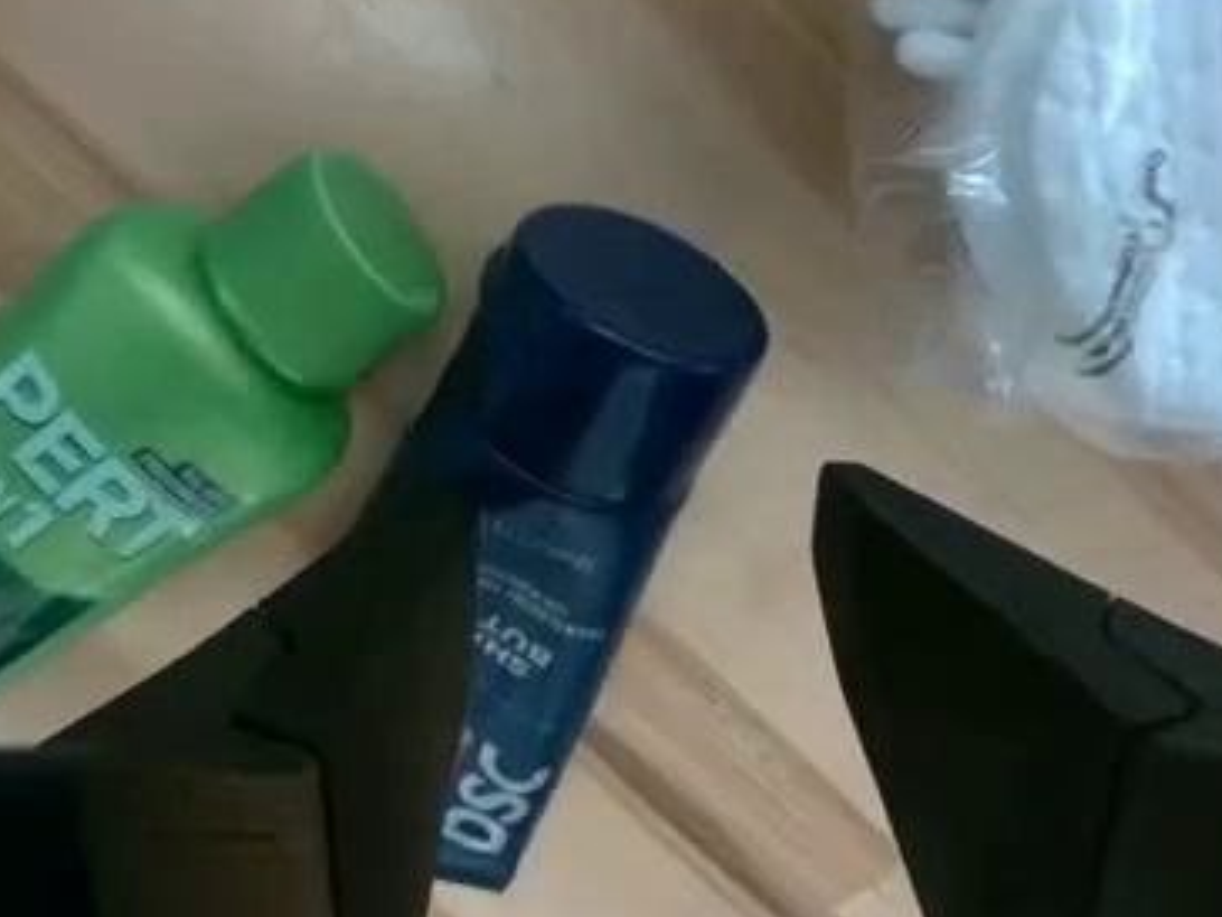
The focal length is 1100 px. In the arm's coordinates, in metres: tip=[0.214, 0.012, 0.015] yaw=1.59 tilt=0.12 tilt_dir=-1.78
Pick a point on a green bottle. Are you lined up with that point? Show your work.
Green bottle: at (1, 532)
Spot straight below the gripper: (670, 518)
Gap right in the picture ≈ -0.070 m
Gap up in the picture ≈ -0.004 m
Picture right, in the arm's axes = (cos(yaw), sin(yaw)) = (cos(1.59), sin(1.59)) = (-0.019, 1.000)
Picture up, in the arm's axes = (-sin(yaw), cos(yaw)) = (-1.000, -0.019)
Move = gap right · picture right + gap up · picture up = -0.070 · (-0.019, 1.000) + (-0.004) · (-1.000, -0.019) = (0.005, -0.070) m
Target = tip + move = (0.214, 0.012) + (0.005, -0.070) = (0.219, -0.058) m
Length of the move = √(0.005² + (-0.070)²) = 0.070 m
Lined up (within 0.02 m)? 0.070 ≥ 0.02, so no
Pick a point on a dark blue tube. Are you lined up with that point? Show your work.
Dark blue tube: at (589, 364)
Spot straight below the gripper: (670, 518)
Gap right in the picture ≈ -0.009 m
Gap up in the picture ≈ 0.018 m
Picture right, in the arm's axes = (cos(yaw), sin(yaw)) = (cos(1.59), sin(1.59)) = (-0.019, 1.000)
Picture up, in the arm's axes = (-sin(yaw), cos(yaw)) = (-1.000, -0.019)
Move = gap right · picture right + gap up · picture up = -0.009 · (-0.019, 1.000) + 0.018 · (-1.000, -0.019) = (-0.018, -0.009) m
Target = tip + move = (0.214, 0.012) + (-0.018, -0.009) = (0.196, 0.003) m
Length of the move = √((-0.018)² + (-0.009)²) = 0.02012 m
Lined up (within 0.02 m)? 0.02012 ≥ 0.02, so no
